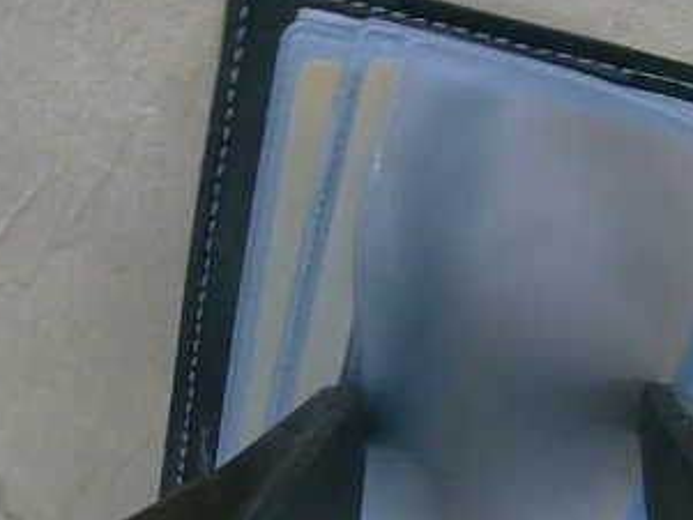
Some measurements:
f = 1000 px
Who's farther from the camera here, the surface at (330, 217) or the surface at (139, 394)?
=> surface at (139, 394)
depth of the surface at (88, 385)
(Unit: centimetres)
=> 18
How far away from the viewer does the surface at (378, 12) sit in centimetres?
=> 15
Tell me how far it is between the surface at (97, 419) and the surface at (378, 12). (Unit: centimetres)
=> 9
